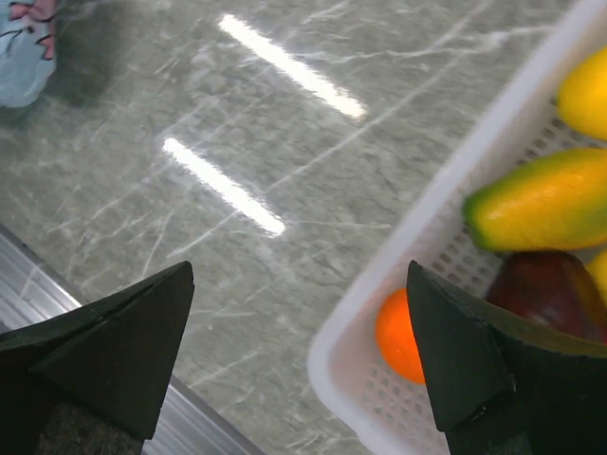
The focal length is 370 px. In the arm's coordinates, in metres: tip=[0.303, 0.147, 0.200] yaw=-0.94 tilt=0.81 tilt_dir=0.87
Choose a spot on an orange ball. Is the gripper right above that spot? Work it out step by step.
Orange ball: at (398, 336)
Where the gripper would land: (357, 226)
Error right in the image ≈ 0.038 m
Error up in the image ≈ -0.071 m
Image right, in the arm's axes = (cos(yaw), sin(yaw)) = (cos(-0.94), sin(-0.94)) = (0.590, -0.808)
Image up, in the arm's axes = (-sin(yaw), cos(yaw)) = (0.808, 0.590)
Move = error right · image right + error up · image up = 0.038 · (0.590, -0.808) + (-0.071) · (0.808, 0.590) = (-0.035, -0.073) m
Goal = tip + move = (0.303, 0.147) + (-0.035, -0.073) = (0.268, 0.074) m
Length of the move = √((-0.035)² + (-0.073)²) = 0.081 m
Lined up (within 0.02 m)? 0.081 ≥ 0.02, so no
